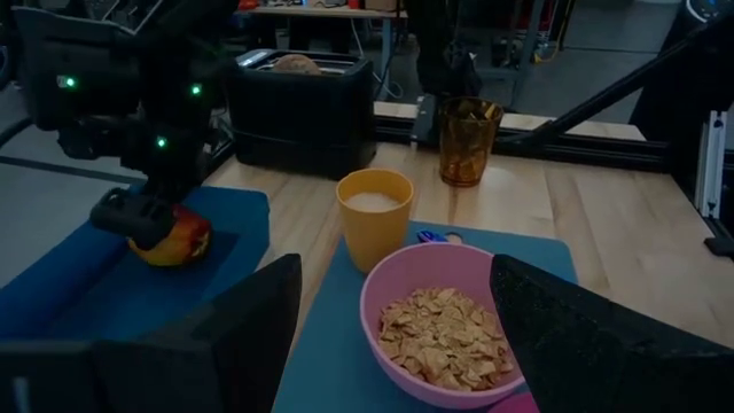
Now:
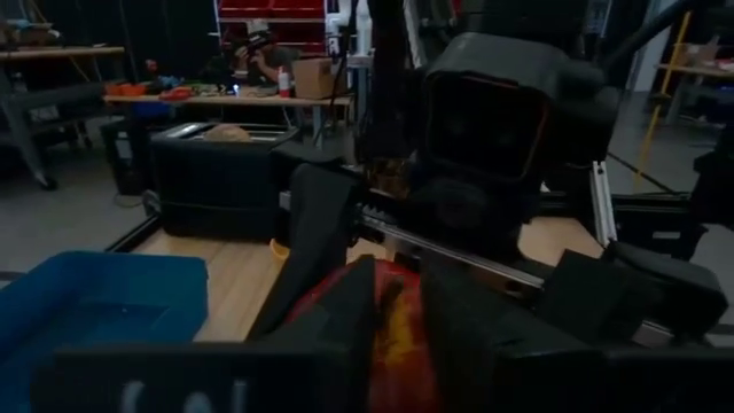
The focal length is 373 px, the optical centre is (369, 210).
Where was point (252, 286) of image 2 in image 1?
[317, 221]
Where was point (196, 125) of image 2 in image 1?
[265, 52]
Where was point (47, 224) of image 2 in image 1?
hidden
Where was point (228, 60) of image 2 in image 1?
out of view
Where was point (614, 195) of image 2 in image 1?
[727, 152]
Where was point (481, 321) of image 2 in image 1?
on the gripper
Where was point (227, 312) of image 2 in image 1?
[293, 245]
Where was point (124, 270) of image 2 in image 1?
[203, 199]
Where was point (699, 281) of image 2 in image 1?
moved
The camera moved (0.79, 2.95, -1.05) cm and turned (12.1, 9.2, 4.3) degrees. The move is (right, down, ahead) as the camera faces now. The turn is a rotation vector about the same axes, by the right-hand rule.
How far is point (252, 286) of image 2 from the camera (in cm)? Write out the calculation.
In image 1: (317, 221)
Lens distortion: small
With the camera's turn undone = (317, 221) rotated by (-12.1, -9.2, -4.3) degrees = (255, 310)
Disparity in y = 310 − 286 = 24 px
Pixels from centre = 310 − 210 = 100 px
Depth = (focal length × move down − pixels from centre × move ahead) / disparity = (373 × 2.95 − 100 × (-1.05)) / 24 = (1100.35 − (-105)) / 24 = 1205.35 / 24 = 50.2 cm
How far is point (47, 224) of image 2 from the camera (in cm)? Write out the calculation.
In image 1: hidden, so can't triangulate
Depth ≈ 256.3 cm
